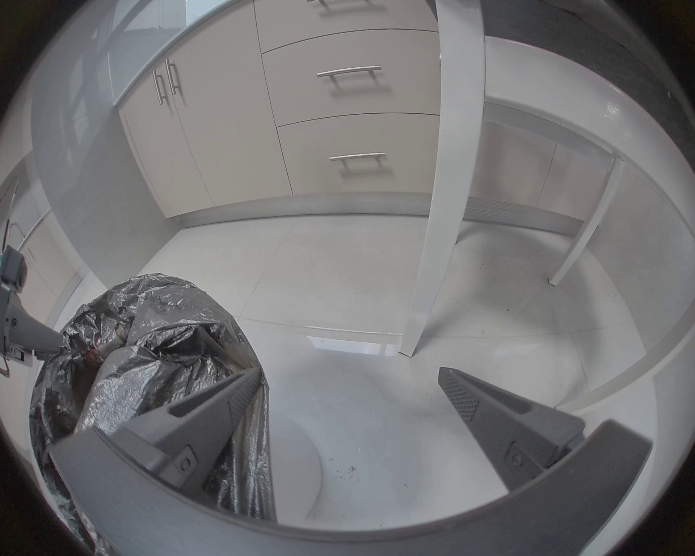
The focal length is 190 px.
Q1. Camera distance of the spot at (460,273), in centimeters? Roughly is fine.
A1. 43 centimeters

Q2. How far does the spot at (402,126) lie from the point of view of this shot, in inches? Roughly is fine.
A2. 15 inches

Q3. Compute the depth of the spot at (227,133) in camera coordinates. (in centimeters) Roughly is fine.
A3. 43 centimeters

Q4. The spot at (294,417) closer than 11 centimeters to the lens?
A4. Nope

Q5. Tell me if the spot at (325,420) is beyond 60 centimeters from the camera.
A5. Nope

